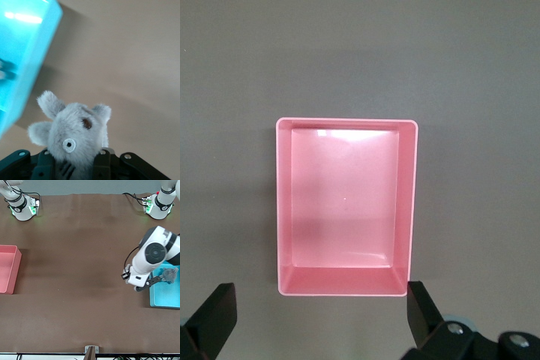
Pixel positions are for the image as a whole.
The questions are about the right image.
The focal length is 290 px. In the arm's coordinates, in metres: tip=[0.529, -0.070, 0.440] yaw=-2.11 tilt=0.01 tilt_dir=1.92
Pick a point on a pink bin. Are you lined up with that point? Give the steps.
Pink bin: pixel (346, 206)
Spot straight below the gripper: (334, 183)
Error right in the picture ≈ 0.022 m
Error up in the picture ≈ -0.049 m
Picture right, in the arm's axes = (cos(yaw), sin(yaw)) = (cos(-2.11), sin(-2.11)) = (-0.513, -0.858)
Picture up, in the arm's axes = (-sin(yaw), cos(yaw)) = (0.858, -0.513)
Move = error right · picture right + error up · picture up = 0.022 · (-0.513, -0.858) + (-0.049) · (0.858, -0.513) = (-0.053, 0.006) m
Goal = tip + move = (0.529, -0.070) + (-0.053, 0.006) = (0.476, -0.064) m
Distance to move = √((-0.053)² + 0.006²) = 0.053 m
Lined up (within 0.02 m)? 0.053 ≥ 0.02, so no
